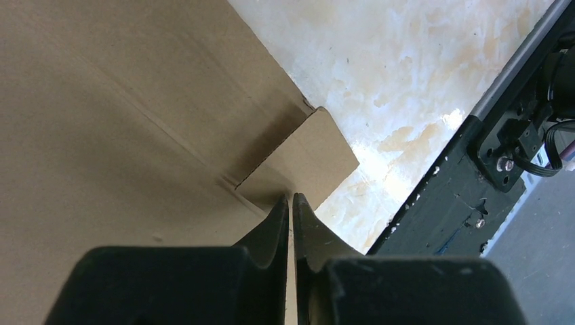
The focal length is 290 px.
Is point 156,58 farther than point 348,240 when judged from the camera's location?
No

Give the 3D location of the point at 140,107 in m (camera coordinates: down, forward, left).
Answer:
(-0.023, 0.122, 0.063)

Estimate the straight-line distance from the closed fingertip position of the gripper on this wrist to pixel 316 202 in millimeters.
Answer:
26

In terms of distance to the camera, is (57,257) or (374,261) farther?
(57,257)

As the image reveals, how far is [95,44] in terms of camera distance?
109 mm

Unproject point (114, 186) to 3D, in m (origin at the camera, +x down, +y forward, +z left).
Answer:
(0.010, 0.125, 0.077)

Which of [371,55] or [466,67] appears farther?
[466,67]

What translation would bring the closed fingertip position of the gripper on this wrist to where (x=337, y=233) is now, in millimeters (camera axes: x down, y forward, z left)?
(27, 42, -29)

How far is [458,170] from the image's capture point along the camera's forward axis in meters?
0.22

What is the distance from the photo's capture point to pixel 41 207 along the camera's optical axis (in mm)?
116

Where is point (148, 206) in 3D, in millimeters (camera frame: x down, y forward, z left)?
(20, 134, 66)

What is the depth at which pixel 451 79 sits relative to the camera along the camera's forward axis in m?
0.20

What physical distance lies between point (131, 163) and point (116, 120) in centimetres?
1.9

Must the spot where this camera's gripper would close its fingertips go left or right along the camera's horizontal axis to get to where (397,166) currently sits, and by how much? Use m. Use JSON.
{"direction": "right", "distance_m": 0.071}

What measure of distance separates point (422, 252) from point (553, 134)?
0.498ft

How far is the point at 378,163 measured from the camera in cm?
18.9

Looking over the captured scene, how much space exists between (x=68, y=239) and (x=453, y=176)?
0.24 meters

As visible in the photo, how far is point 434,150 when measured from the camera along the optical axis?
210 mm

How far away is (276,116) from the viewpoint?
14.8 centimetres

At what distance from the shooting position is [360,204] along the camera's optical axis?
19.2cm

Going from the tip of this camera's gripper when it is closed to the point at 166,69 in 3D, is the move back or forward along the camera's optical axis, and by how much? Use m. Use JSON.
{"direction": "back", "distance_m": 0.028}

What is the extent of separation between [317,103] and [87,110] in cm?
10.4

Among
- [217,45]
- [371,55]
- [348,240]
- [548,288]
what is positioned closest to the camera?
[217,45]

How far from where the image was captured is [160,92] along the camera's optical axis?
0.404 feet

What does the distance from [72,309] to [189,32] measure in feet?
0.38

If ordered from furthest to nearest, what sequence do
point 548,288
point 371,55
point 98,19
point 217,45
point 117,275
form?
point 548,288
point 371,55
point 217,45
point 98,19
point 117,275

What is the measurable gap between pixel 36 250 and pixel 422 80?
0.718 ft
